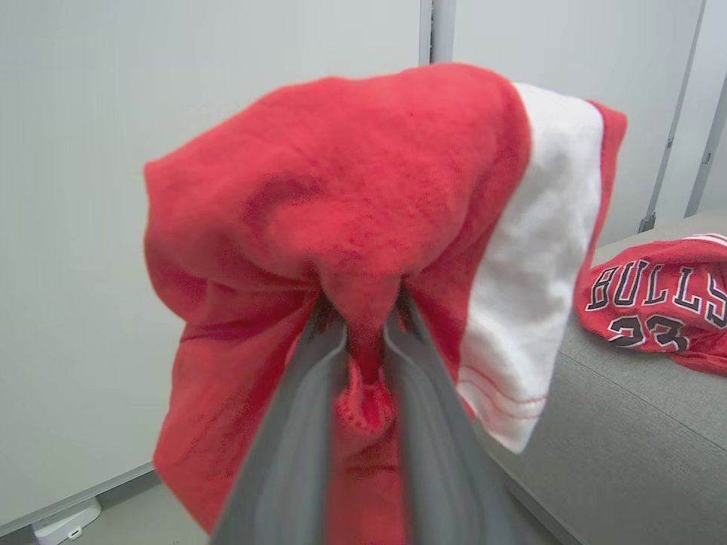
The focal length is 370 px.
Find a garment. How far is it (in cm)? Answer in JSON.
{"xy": [658, 297], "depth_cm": 41.4}
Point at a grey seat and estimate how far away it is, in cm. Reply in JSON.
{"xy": [678, 455], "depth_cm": 34.9}
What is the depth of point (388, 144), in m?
0.082
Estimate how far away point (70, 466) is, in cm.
55.7
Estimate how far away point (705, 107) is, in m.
1.111
